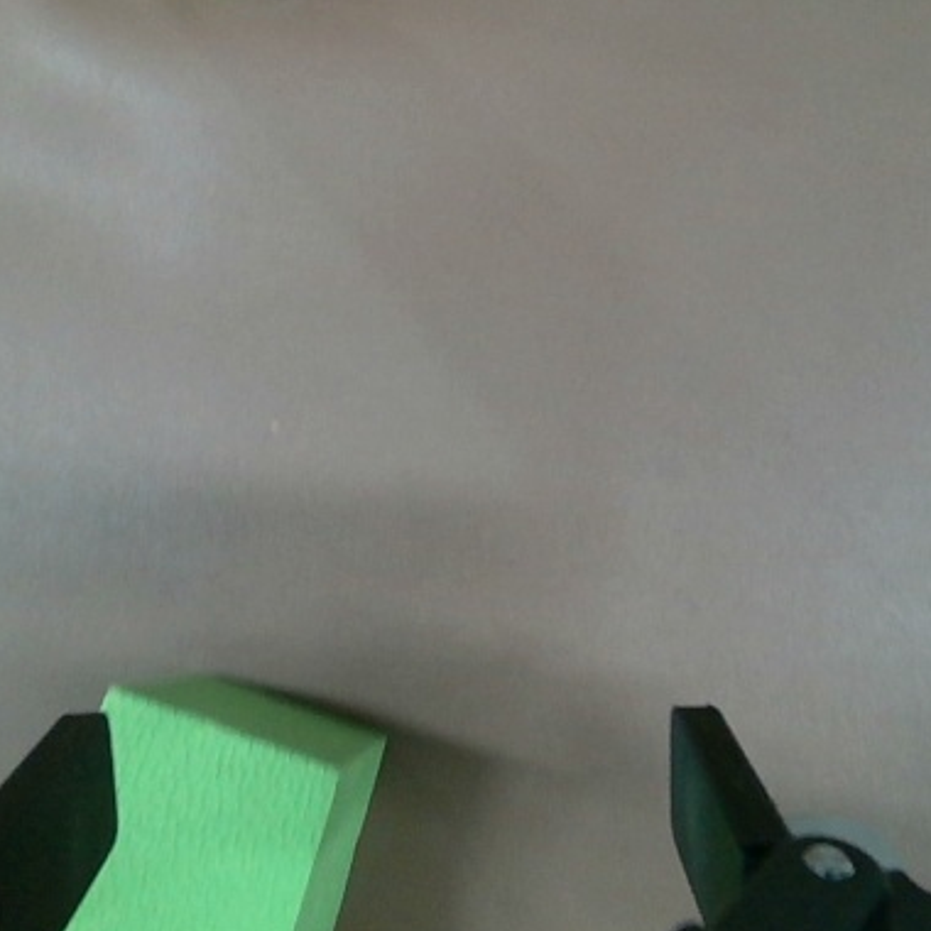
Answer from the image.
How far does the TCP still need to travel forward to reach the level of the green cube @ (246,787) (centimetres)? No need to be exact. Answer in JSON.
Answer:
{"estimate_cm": 5}
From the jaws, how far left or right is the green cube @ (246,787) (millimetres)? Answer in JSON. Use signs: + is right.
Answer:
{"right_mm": -37}
